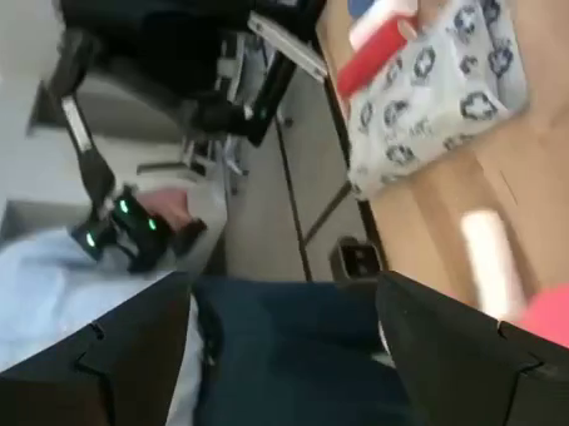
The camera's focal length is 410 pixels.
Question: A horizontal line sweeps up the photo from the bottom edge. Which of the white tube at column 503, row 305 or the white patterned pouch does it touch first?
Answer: The white tube.

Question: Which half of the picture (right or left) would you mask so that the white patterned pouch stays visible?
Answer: Left.

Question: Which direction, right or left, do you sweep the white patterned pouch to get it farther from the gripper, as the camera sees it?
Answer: Right.

